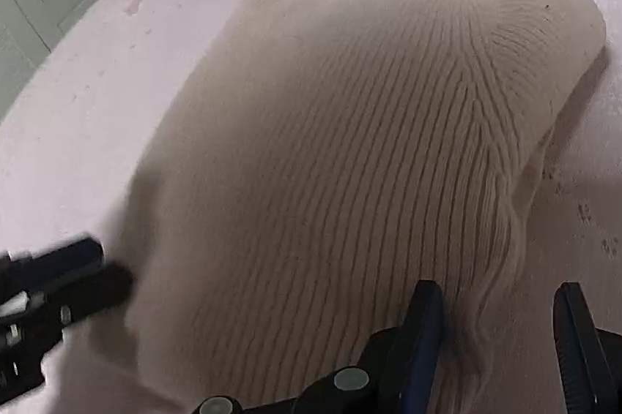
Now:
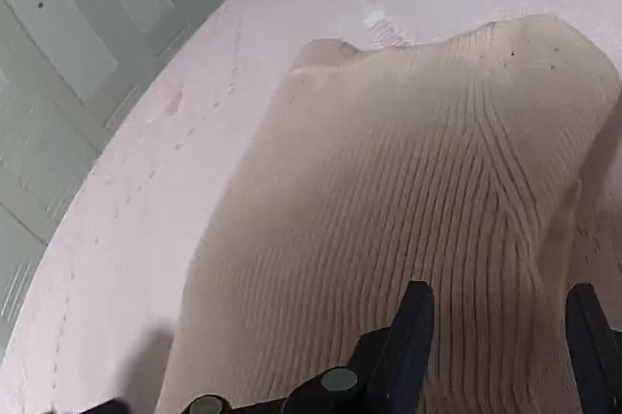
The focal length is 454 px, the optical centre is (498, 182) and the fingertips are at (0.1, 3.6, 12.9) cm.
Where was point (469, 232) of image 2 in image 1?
[449, 160]
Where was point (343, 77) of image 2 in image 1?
out of view
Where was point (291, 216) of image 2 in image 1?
[250, 122]
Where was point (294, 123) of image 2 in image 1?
[261, 29]
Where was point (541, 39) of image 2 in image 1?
out of view
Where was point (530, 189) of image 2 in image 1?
[514, 126]
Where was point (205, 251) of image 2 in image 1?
[153, 155]
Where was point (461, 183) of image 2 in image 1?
[443, 109]
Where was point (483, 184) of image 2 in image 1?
[466, 114]
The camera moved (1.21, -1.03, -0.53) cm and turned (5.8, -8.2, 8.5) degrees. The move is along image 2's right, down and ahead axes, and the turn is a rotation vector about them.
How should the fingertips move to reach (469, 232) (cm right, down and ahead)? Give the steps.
In image 1: (449, 160)
Lens distortion: small
Corrected for the turn = (449, 160) rotated by (-5.8, 8.2, -8.5) degrees = (515, 209)
Parallax in x = 515 - 469 = 46 px
Pixels from centre = 515 - 498 = 17 px
Depth = (focal length * move right - pixels from centre * move ahead) / parallax = (454 * 1.21 - 17 * (-0.53)) / 46 = (549.34 - (-9.01)) / 46 = 558.35 / 46 = 12.1 cm
Right of the camera = (x - centre x) * depth / focal length = (469 - 498) * 12.1 / 454 = -0.8 cm
Down from the camera = (y - centre y) * depth / focal length = (232 - 182) * 12.1 / 454 = 1.3 cm
Offset = (right, down, depth) - fingertips = (-0.8, 1.3, 12.1) - (0.1, 3.6, 12.9) = (-0.9, -2.3, -0.8) cm
Between the fingers? no
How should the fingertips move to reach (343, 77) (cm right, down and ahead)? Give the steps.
In image 1: out of view, so can't triangulate
Depth ≈ 24.9 cm
Right of the camera ≈ -9.0 cm
Down from the camera ≈ -6.1 cm
Offset = (right, down, depth) - fingertips = (-9.0, -6.1, 24.9) - (0.1, 3.6, 12.9) = (-9.1, -9.7, 12.0) cm
Between the fingers? no
